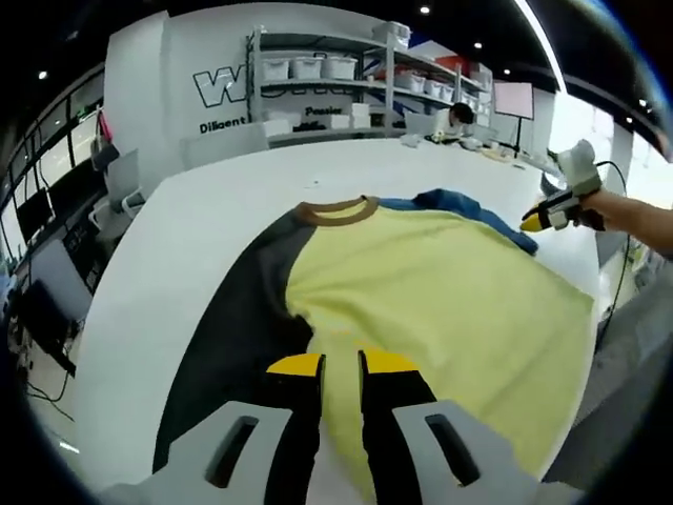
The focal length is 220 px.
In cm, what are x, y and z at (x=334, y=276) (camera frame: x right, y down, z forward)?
(-0.7, 2.6, 23.7)

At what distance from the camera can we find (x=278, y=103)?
212.4 centimetres

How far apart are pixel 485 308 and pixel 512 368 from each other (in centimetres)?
7.3

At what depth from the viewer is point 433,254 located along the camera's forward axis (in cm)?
26.3

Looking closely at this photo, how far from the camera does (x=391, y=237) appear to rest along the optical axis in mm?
294

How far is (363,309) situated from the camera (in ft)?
0.635

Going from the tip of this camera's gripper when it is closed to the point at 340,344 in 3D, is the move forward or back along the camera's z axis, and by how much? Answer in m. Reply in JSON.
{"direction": "forward", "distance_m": 0.044}

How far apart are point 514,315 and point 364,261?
7.23 inches

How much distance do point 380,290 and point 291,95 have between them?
279.6 cm

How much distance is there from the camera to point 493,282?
8.61 inches

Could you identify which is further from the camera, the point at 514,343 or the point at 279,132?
the point at 279,132

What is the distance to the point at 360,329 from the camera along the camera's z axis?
178 millimetres

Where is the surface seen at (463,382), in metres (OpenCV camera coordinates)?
(0.093, 0.100, 0.130)

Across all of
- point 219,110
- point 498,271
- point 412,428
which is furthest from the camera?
point 219,110

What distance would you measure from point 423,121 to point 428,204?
2177mm

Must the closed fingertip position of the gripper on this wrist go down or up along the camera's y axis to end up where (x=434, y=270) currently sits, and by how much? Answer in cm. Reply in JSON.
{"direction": "up", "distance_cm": 2.9}

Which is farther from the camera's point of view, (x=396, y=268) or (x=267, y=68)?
(x=267, y=68)

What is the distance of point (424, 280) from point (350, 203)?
197 mm

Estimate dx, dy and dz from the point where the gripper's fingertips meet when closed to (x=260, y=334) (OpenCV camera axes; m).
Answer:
(-0.066, 0.019, 0.046)

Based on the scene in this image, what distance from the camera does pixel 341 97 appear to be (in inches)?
97.21

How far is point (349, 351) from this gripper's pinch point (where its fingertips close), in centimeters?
4.6

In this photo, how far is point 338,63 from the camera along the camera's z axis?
161.2cm

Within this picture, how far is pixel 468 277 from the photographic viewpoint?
22.7 cm

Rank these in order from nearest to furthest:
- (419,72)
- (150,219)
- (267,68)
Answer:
(150,219) < (267,68) < (419,72)

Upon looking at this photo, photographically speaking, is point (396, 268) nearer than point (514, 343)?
No

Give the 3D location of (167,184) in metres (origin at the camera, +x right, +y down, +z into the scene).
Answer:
(-0.655, -0.253, 0.624)

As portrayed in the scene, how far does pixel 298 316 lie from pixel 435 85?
3.623 metres
